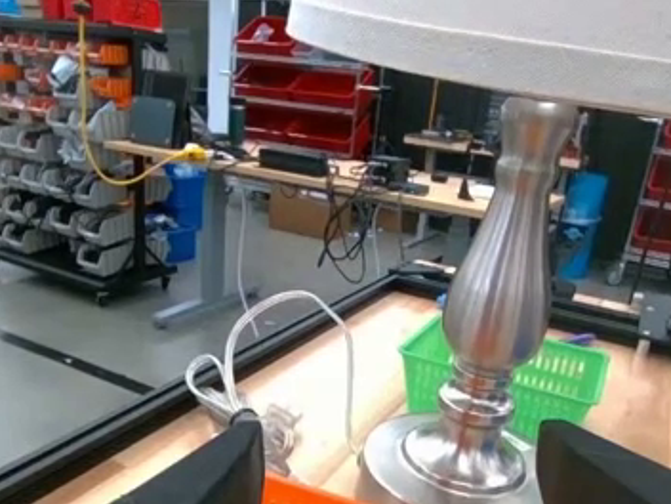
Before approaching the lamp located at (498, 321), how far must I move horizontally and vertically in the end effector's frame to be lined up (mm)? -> Right 69 mm and down 45 mm.
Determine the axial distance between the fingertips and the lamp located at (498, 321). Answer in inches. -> 8.6 in.
